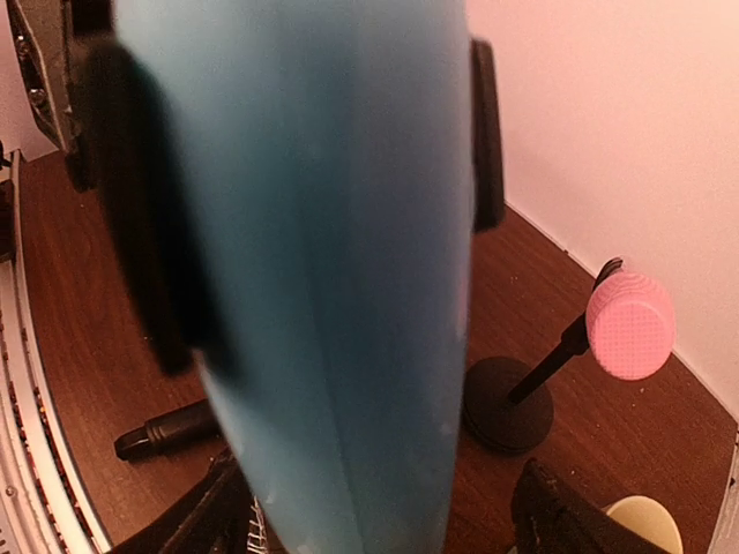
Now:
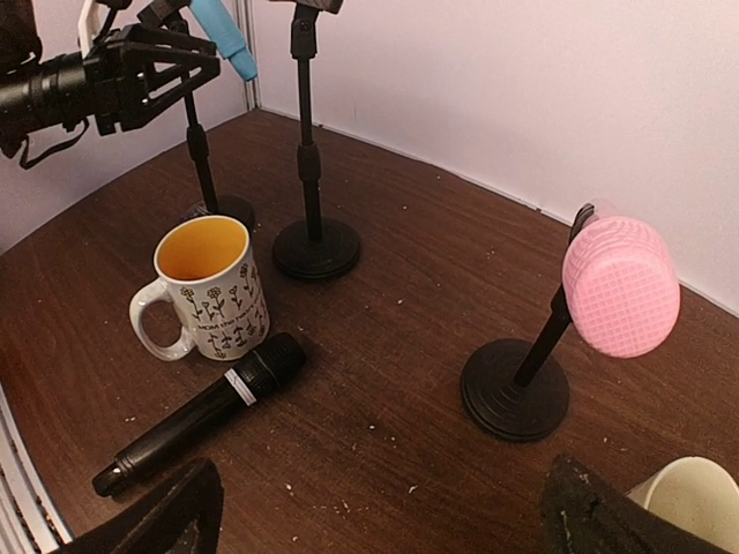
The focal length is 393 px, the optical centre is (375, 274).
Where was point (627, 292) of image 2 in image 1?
[636, 328]
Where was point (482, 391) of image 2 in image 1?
[478, 397]
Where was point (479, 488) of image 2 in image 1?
[453, 482]
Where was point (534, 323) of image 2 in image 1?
[536, 351]
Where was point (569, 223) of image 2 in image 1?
[592, 270]
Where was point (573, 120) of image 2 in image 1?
[620, 180]
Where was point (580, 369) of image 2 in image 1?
[566, 404]
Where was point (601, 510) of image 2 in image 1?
on the gripper
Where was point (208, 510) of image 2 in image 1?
on the gripper
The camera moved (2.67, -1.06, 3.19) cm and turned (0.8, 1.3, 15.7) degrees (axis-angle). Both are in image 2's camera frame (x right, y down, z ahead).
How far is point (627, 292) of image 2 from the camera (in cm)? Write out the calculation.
Match in image 1: (636, 328)
Lens distortion: too large to triangulate
Depth ≈ 10.0 cm
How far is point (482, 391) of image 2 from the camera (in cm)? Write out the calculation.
Match in image 1: (478, 397)
Lens distortion: too large to triangulate
Depth ≈ 33.7 cm
